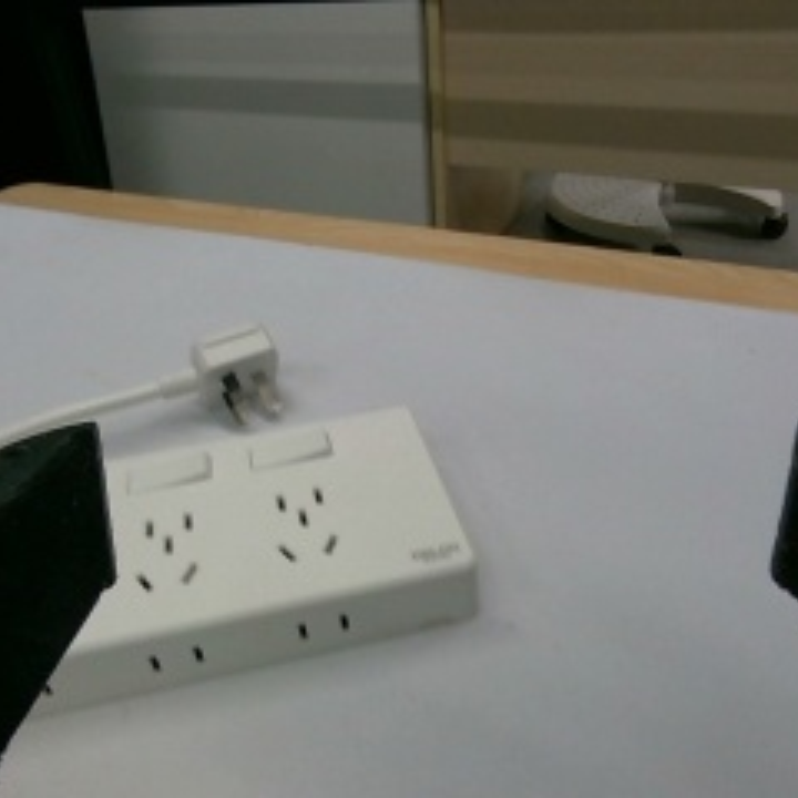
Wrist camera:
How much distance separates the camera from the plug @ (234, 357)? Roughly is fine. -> I'd say 12 inches.
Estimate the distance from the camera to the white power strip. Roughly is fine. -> Close to 9 inches.
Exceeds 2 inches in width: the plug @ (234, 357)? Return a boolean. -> False
